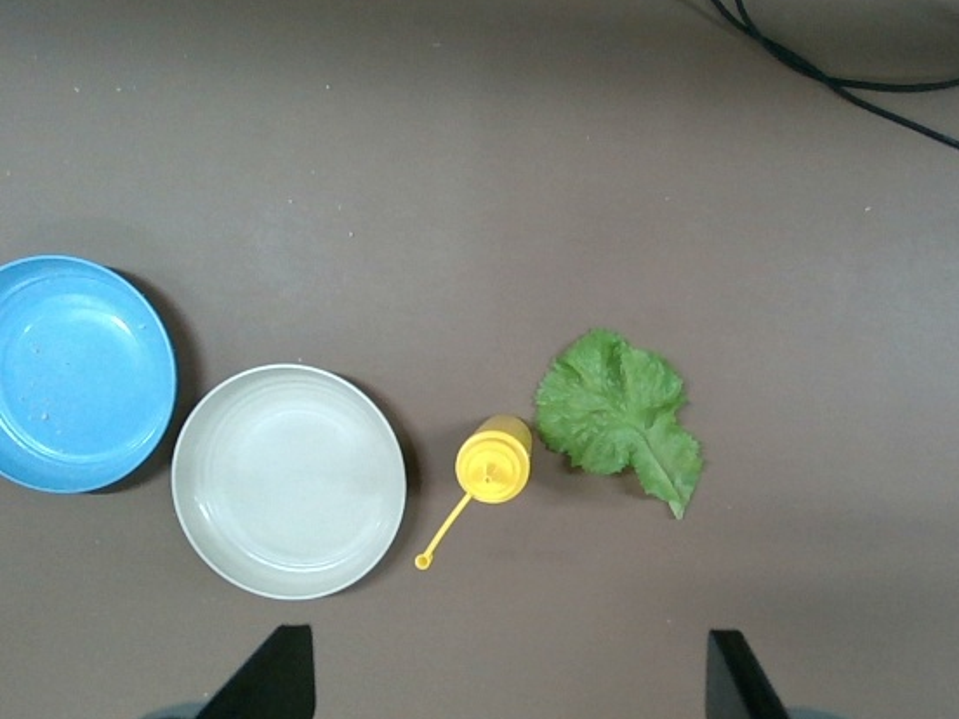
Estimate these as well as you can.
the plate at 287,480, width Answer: approximately 0.196 metres
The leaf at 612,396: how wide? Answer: approximately 0.144 metres
